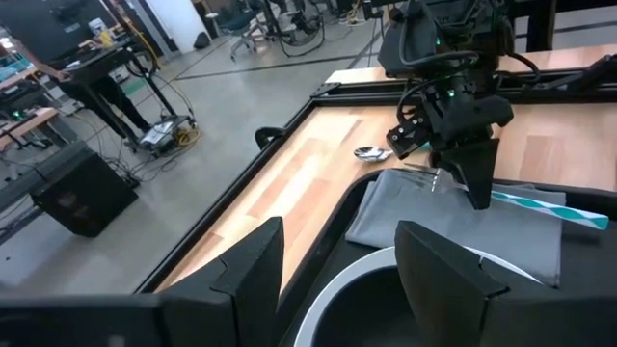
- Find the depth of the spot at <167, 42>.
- 5.44 m
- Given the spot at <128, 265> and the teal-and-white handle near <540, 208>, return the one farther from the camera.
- The spot at <128, 265>
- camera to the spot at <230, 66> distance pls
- 5.05 m
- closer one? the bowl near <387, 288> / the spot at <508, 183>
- The bowl near <387, 288>
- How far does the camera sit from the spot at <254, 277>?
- 0.07 m
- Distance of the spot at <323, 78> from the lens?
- 3.50 m
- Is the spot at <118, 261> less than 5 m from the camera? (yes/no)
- Yes
